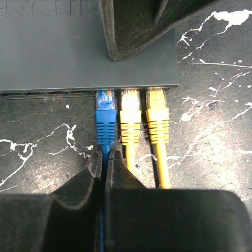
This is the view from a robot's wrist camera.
the blue plug @ x=106, y=118 distance from lens (cm): 13.9
the blue plug @ x=106, y=118 ↔ the spot at pixel x=105, y=160 distance (cm): 2.6
the table @ x=242, y=115 distance from viewpoint (cm): 16.4
the spot at pixel x=105, y=160 camera distance (cm): 13.1
nearer to lens (the spot at pixel x=175, y=93 / the spot at pixel x=137, y=14): spot at pixel x=137, y=14
sensor-to-spot at pixel x=61, y=114 distance (cm): 15.3
range to the spot at pixel x=98, y=168 (cm): 10.8
the spot at pixel x=247, y=103 z distance from camera (cm): 16.6
